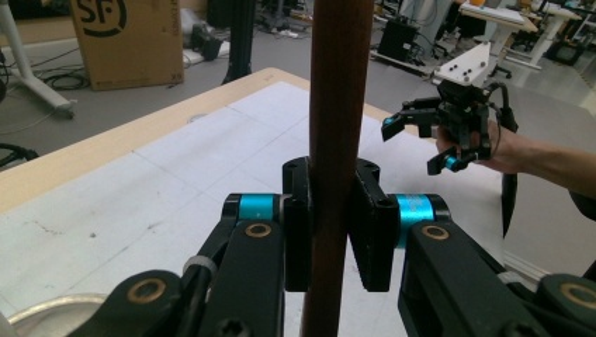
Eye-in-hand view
[request] How far away does point (395, 56) sit from the point where this was shot? I need it in meters. Digits only.
[reply] 3.26
[request] Out of the white table near (175, 160) and the wooden spoon near (338, 141), which is closer in?
[reply] wooden spoon
[request] Report the depth value at point (28, 110). I need it in meters. Digits only.
[reply] 1.49
[request] What is the depth value of point (308, 77)? I need it in meters. Digits only.
[reply] 2.57
[request] which is deeper point (532, 208) or point (361, 190)
[reply] point (532, 208)
[request] What distance is point (527, 69) from the camera at? I need it in meters. Digits only.
[reply] 4.48
[request] Along the viewing direction, how far away is point (172, 86)? I need it in meters. Digits only.
[reply] 1.97
